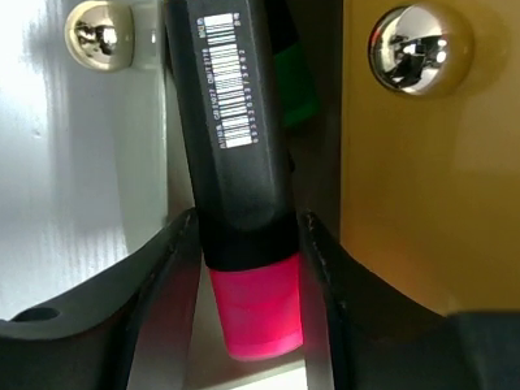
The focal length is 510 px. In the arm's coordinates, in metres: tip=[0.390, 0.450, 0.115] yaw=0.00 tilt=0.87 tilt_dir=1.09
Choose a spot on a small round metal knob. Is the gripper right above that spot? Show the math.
Small round metal knob: pixel (421, 40)
Going straight down, the gripper lands at: (249, 221)
Gap right in the picture ~ 0.015 m
Gap up in the picture ~ 0.049 m
Picture right, in the arm's axes = (cos(yaw), sin(yaw)) = (cos(0.00), sin(0.00)) = (1.000, 0.000)
Picture up, in the arm's axes = (-sin(yaw), cos(yaw)) = (0.000, 1.000)
Move = gap right * picture right + gap up * picture up = 0.015 * (1.000, 0.000) + 0.049 * (0.000, 1.000) = (0.015, 0.049) m
Goal = tip + move = (0.390, 0.450) + (0.015, 0.049) = (0.405, 0.499) m
Length of the move = sqrt(0.015**2 + 0.049**2) = 0.051 m
Lined up (within 0.02 m)? 0.051 >= 0.02, so no
